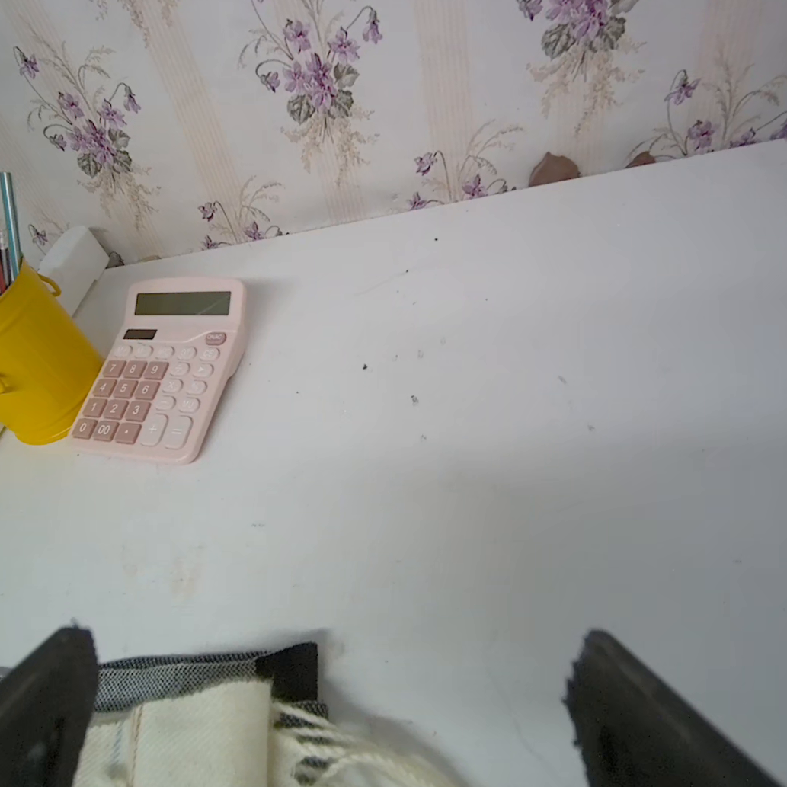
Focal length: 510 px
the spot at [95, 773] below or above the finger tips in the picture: Below
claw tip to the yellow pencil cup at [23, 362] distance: 34.9 cm
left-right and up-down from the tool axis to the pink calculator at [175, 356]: Left by 11.7 cm / down by 8.7 cm
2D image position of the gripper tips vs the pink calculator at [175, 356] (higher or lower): Lower
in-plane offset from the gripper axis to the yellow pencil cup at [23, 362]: Left by 21.6 cm / down by 7.5 cm
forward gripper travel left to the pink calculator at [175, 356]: 30.1 cm
